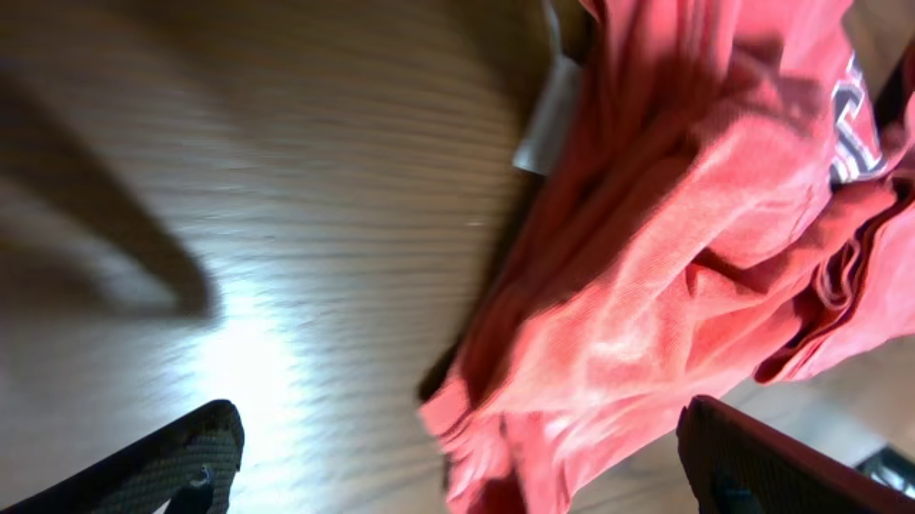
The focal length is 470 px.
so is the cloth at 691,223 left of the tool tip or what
No.
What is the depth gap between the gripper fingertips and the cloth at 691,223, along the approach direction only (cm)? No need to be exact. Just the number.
5
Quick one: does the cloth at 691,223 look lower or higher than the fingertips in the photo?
Higher.
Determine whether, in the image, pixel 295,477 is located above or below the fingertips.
Below.
